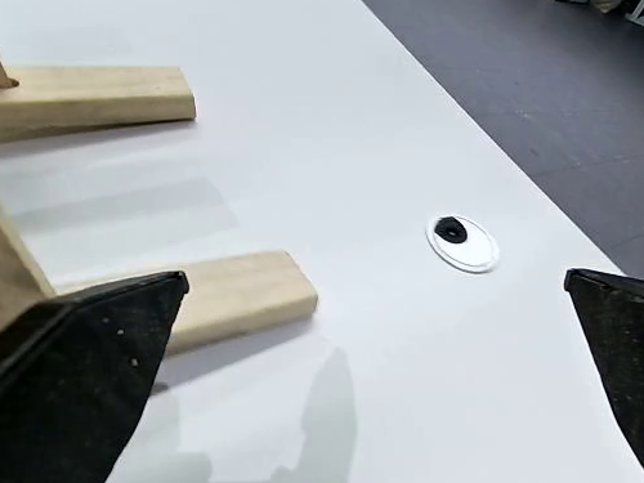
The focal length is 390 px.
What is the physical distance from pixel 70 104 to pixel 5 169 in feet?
0.170

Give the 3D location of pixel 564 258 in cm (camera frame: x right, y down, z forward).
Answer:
(19.5, 1.3, 29.6)

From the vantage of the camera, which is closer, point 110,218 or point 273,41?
point 110,218

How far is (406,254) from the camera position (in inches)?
10.39

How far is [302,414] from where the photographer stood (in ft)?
0.586

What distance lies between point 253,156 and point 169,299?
21.5 centimetres

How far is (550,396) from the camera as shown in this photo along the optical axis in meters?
0.212

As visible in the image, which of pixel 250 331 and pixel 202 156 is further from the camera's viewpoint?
pixel 202 156

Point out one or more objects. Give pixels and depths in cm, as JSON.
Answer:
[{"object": "grommet", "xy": [463, 242], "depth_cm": 28.3}]

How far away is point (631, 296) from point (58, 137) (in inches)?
11.98

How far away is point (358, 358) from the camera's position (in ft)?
0.667

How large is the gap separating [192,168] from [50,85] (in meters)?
0.091

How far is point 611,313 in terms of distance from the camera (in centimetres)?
7.4

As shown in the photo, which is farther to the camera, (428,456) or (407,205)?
(407,205)

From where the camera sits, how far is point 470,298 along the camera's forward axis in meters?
0.250

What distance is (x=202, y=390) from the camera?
0.587ft

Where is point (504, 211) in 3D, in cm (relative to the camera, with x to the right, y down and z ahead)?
(15.5, -2.5, 32.0)

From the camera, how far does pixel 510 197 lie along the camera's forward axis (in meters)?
0.336
